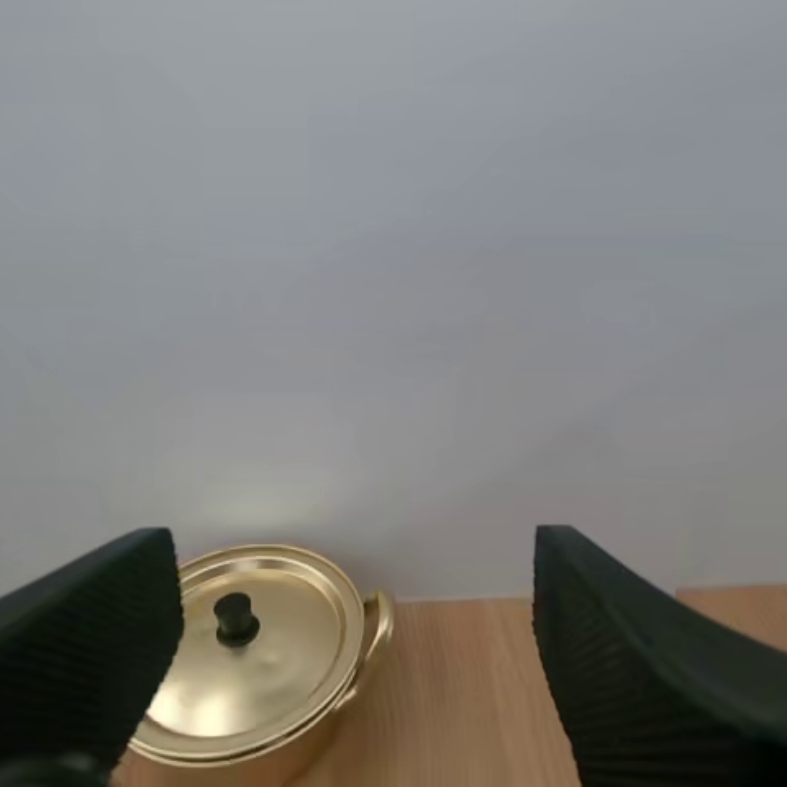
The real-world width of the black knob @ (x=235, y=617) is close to 1 inch.
